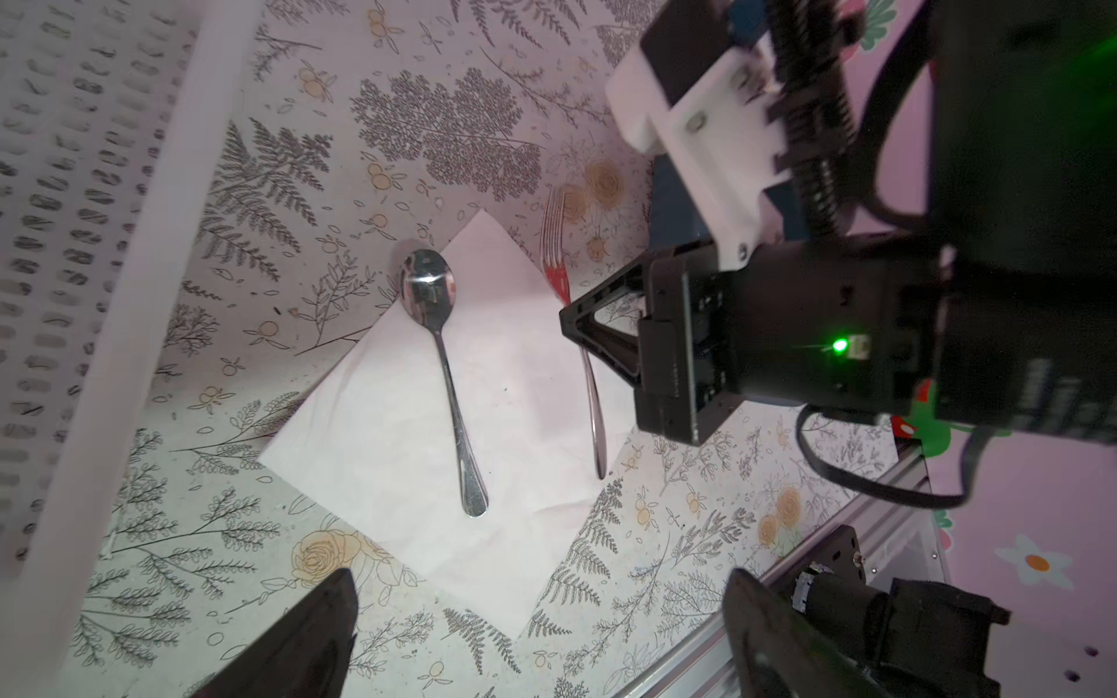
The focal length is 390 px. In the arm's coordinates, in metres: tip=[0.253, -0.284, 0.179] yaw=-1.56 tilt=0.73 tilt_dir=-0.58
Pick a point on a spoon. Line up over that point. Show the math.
Spoon: at (428, 289)
Where the gripper would land: (416, 485)
Gap right in the image ≈ -0.001 m
Gap up in the image ≈ 0.111 m
Image right, in the arm's axes = (cos(yaw), sin(yaw)) = (cos(-1.56), sin(-1.56)) = (0.011, -1.000)
Image up, in the arm's axes = (-sin(yaw), cos(yaw)) = (1.000, 0.011)
Move = gap right × image right + gap up × image up = -0.001 × (0.011, -1.000) + 0.111 × (1.000, 0.011) = (0.111, 0.002) m
Goal = tip + move = (0.253, -0.284) + (0.111, 0.002) = (0.364, -0.282) m
Distance to move = √(0.111² + 0.002²) = 0.111 m
Lined up to begin with (within 0.02 m)? 0.111 ≥ 0.02, so no
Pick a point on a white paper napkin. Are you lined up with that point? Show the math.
White paper napkin: at (362, 449)
Where the gripper would land: (416, 485)
Gap right in the image ≈ -0.032 m
Gap up in the image ≈ 0.021 m
Image right, in the arm's axes = (cos(yaw), sin(yaw)) = (cos(-1.56), sin(-1.56)) = (0.011, -1.000)
Image up, in the arm's axes = (-sin(yaw), cos(yaw)) = (1.000, 0.011)
Move = gap right × image right + gap up × image up = -0.032 × (0.011, -1.000) + 0.021 × (1.000, 0.011) = (0.021, 0.032) m
Goal = tip + move = (0.253, -0.284) + (0.021, 0.032) = (0.274, -0.252) m
Distance to move = √(0.021² + 0.032²) = 0.038 m
Lined up (within 0.02 m)? 0.038 ≥ 0.02, so no
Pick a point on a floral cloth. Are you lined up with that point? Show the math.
Floral cloth: at (413, 114)
Where the gripper would land: (416, 485)
Gap right in the image ≈ -0.011 m
Gap up in the image ≈ 0.227 m
Image right, in the arm's axes = (cos(yaw), sin(yaw)) = (cos(-1.56), sin(-1.56)) = (0.011, -1.000)
Image up, in the arm's axes = (-sin(yaw), cos(yaw)) = (1.000, 0.011)
Move = gap right × image right + gap up × image up = -0.011 × (0.011, -1.000) + 0.227 × (1.000, 0.011) = (0.227, 0.013) m
Goal = tip + move = (0.253, -0.284) + (0.227, 0.013) = (0.480, -0.271) m
Distance to move = √(0.227² + 0.013²) = 0.227 m
Lined up (within 0.02 m)? 0.227 ≥ 0.02, so no
